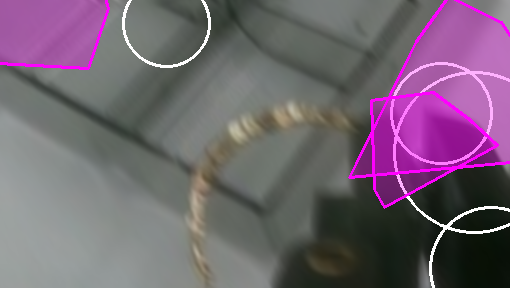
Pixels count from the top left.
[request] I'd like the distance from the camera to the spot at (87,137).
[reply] 0.174 m
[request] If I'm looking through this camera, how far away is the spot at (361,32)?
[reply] 0.206 m
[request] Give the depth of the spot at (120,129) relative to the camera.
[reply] 0.146 m
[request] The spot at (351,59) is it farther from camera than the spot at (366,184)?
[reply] yes
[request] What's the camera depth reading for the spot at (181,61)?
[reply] 0.194 m
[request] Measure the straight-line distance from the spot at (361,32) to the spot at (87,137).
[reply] 0.096 m
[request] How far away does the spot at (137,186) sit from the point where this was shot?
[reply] 0.190 m
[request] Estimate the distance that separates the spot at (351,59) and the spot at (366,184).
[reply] 0.099 m
